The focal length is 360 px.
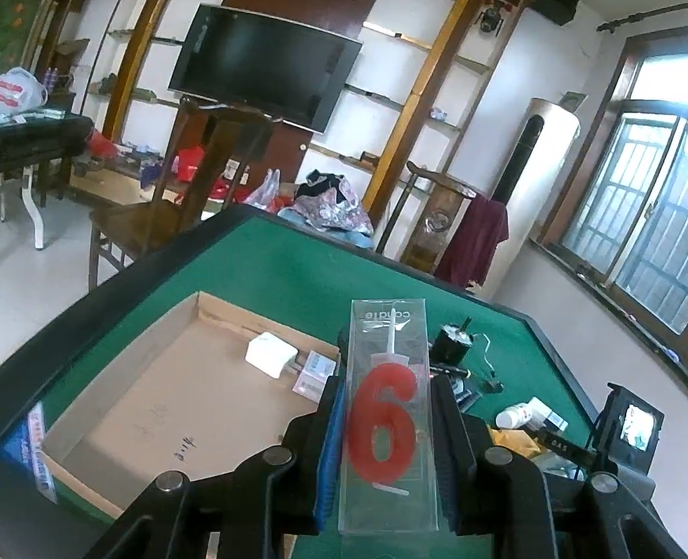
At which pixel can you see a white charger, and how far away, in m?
[271,355], 0.394 m

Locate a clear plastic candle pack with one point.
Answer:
[390, 428]

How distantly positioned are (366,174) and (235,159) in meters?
0.901

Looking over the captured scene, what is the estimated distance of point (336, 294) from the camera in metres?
0.644

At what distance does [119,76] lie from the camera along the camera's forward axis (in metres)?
2.004

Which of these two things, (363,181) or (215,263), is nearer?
(215,263)

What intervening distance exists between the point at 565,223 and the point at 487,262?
988 mm

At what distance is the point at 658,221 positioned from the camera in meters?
1.279

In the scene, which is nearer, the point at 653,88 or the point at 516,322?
the point at 516,322

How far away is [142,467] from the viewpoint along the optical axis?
229mm

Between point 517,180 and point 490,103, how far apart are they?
0.630 metres

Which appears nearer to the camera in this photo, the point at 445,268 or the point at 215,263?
the point at 215,263

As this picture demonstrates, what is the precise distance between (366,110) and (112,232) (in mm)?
1730

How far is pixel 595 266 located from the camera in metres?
1.710

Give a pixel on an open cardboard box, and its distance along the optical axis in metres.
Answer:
(171,405), 0.300 metres

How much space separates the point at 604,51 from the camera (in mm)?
1693

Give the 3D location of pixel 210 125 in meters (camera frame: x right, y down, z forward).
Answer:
(-0.943, -1.067, 2.236)

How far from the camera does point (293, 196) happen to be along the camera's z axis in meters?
2.170

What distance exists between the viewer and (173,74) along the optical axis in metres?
1.995

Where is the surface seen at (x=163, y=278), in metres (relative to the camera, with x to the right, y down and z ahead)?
(-0.262, -0.004, 0.480)
